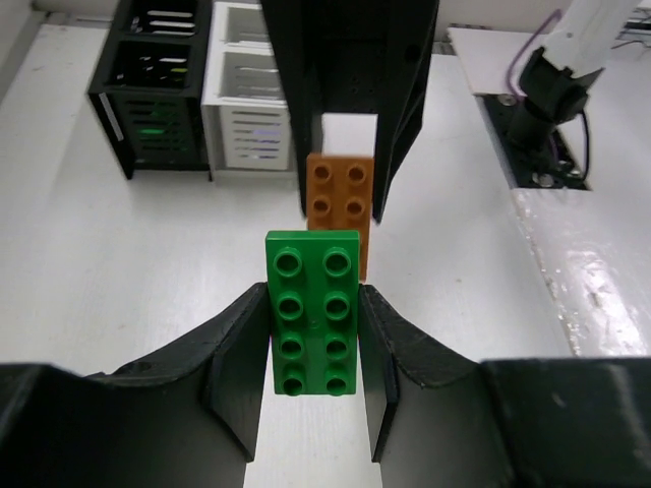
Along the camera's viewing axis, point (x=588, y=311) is 48 cm out.
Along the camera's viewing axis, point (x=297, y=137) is 20 cm out.
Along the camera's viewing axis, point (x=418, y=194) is 54 cm out.
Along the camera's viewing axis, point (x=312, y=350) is 15 cm out.
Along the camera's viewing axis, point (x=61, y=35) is 62 cm out.
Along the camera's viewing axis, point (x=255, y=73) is 46 cm out.
